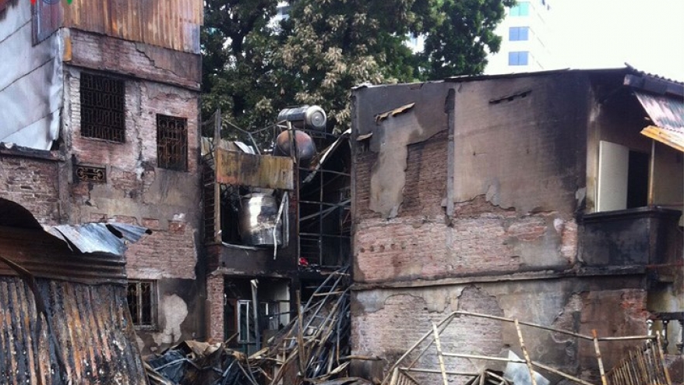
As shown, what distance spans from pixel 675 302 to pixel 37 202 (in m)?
10.4

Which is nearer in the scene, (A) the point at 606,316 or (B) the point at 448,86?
(A) the point at 606,316

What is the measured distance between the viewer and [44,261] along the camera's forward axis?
931 cm

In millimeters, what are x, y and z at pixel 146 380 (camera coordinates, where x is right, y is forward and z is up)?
(-2119, 9890, -2035)

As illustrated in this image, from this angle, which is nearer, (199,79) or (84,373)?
(84,373)

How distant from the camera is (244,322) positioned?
62.0 ft

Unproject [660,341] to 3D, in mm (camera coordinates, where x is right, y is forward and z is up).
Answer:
(3795, 10905, -1779)

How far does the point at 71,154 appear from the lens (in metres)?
16.3

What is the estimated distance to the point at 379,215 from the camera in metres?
15.5

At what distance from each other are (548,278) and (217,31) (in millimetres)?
14122

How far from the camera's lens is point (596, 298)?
1237 centimetres

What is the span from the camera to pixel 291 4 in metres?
23.7

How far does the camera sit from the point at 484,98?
1395 cm

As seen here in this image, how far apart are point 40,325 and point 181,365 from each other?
254 inches

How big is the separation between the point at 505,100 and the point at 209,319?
7.55m

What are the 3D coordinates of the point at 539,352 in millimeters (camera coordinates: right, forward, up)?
(2773, 12843, -2248)

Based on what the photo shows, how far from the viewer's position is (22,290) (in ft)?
30.0

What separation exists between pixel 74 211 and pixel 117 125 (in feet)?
6.17

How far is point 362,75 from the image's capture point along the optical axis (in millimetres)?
21251

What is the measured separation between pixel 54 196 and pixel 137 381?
283 inches

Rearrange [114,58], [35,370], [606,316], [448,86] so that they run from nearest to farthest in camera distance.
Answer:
[35,370] < [606,316] < [448,86] < [114,58]

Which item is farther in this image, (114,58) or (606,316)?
(114,58)

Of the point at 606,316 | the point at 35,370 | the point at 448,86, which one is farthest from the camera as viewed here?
the point at 448,86
